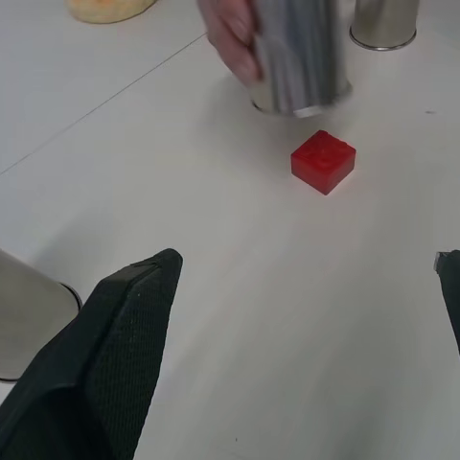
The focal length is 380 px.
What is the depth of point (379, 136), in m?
0.28
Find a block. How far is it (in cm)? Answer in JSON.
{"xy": [323, 160], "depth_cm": 24.8}
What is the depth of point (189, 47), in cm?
36.5
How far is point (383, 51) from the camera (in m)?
0.34
